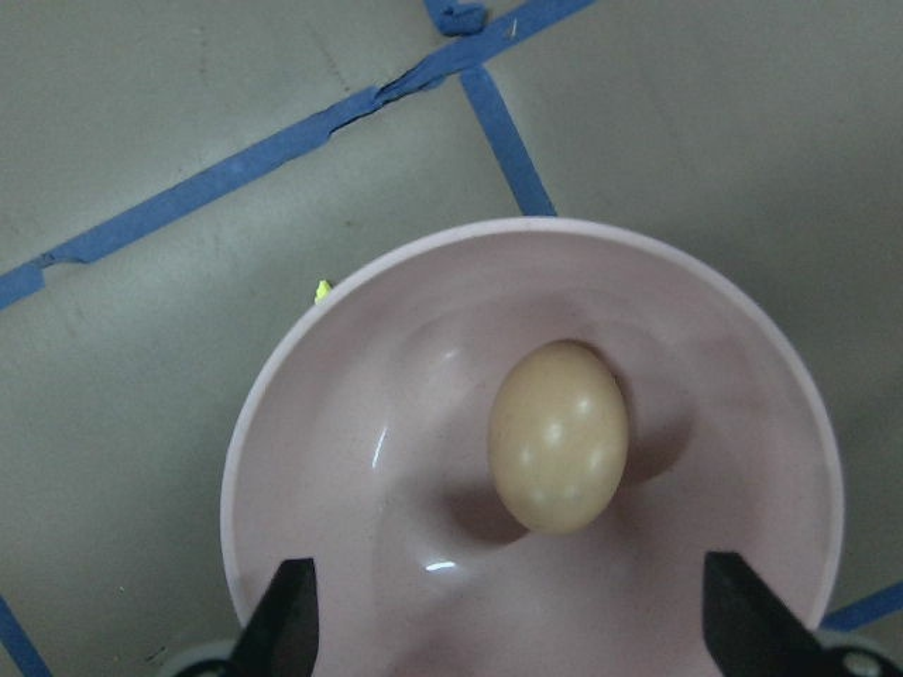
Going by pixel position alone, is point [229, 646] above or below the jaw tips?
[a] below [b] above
a
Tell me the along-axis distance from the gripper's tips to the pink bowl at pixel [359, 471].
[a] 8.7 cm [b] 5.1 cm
b
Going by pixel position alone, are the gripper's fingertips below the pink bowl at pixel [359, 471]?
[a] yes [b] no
a
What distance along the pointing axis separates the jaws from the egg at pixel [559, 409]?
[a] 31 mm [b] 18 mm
a
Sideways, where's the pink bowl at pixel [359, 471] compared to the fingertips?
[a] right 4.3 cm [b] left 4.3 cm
b
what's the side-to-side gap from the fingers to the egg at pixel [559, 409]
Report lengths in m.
Right 0.018 m
